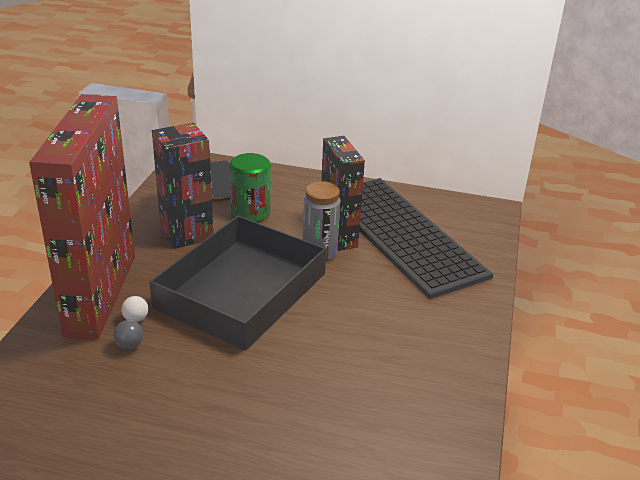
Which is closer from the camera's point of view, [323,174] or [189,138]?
[189,138]

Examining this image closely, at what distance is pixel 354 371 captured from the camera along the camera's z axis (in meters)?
1.133

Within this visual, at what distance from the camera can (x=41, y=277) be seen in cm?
245.7

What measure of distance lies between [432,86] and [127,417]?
3.079 ft

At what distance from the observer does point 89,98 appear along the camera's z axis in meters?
1.169

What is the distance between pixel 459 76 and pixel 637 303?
1.236 metres

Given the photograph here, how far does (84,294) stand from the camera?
1.121 m

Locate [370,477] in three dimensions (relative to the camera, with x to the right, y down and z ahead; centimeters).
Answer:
(6.3, 29.5, 97.8)

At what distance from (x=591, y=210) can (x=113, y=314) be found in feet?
7.115

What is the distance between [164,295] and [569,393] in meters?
1.336

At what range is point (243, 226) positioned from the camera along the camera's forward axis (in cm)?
137.1

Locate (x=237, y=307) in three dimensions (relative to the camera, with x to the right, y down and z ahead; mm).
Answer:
(-130, 106, 1239)

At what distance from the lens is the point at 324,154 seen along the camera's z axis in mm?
1363

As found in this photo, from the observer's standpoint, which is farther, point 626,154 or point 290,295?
point 626,154

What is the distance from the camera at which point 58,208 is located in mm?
1041

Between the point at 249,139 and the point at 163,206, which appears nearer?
the point at 163,206

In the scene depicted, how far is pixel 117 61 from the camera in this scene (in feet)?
12.946
